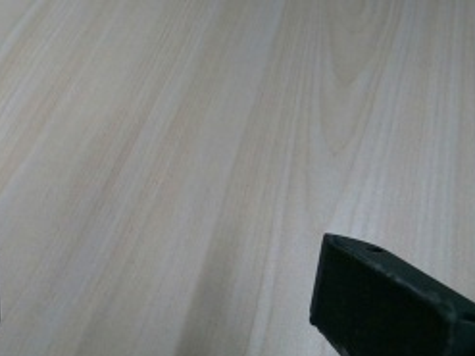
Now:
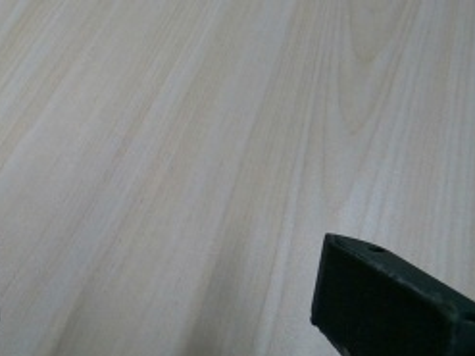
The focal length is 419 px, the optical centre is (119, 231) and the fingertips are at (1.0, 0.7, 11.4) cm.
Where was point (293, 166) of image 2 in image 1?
[277, 190]
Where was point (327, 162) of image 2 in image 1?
[311, 184]
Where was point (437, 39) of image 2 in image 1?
[416, 58]
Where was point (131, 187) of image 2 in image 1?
[121, 217]
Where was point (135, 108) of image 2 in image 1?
[123, 138]
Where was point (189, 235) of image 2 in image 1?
[178, 261]
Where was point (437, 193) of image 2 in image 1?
[419, 211]
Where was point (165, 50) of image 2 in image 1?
[151, 78]
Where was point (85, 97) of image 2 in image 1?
[74, 128]
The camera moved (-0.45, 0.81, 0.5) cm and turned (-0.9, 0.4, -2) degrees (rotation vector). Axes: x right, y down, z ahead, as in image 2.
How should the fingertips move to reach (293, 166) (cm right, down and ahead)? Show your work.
Match in image 1: (277, 190)
Lens distortion: small
Without the rotation = (277, 190) rotated by (0.9, -0.4, 2) degrees = (275, 189)
Parallax in y = 189 - 166 = 23 px
Pixels from centre = 189 - 231 = -42 px
Depth = (focal length · move down - pixels from centre · move ahead) / parallax = (419 · 0.81 - (-42) · 0.5) / 23 = (339.39 - (-21)) / 23 = 360.39 / 23 = 15.7 cm
Right of the camera = (x - centre x) · depth / focal length = (293 - 119) · 15.7 / 419 = 6.5 cm
Down from the camera = (y - centre y) · depth / focal length = (166 - 231) · 15.7 / 419 = -2.4 cm
Offset = (right, down, depth) - fingertips = (6.5, -2.4, 15.7) - (1.0, 0.7, 11.4) = (5.5, -3.1, 4.3) cm
Would the fingertips close on that exact spot? no
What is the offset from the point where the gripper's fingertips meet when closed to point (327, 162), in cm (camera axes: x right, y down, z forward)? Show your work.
Match in image 1: (311, 184)
Lens distortion: small
Without the rotation = (311, 184) rotated by (0.9, -0.4, 2) degrees = (309, 184)
Parallax in y = 184 - 162 = 22 px
Pixels from centre = 184 - 231 = -47 px
Depth = (focal length · move down - pixels from centre · move ahead) / parallax = (419 · 0.81 - (-47) · 0.5) / 22 = (339.39 - (-23.5)) / 22 = 362.89 / 22 = 16.5 cm
Right of the camera = (x - centre x) · depth / focal length = (327 - 119) · 16.5 / 419 = 8.2 cm
Down from the camera = (y - centre y) · depth / focal length = (162 - 231) · 16.5 / 419 = -2.7 cm
Offset = (right, down, depth) - fingertips = (8.2, -2.7, 16.5) - (1.0, 0.7, 11.4) = (7.2, -3.4, 5.1) cm
Would the fingertips close on that exact spot? no
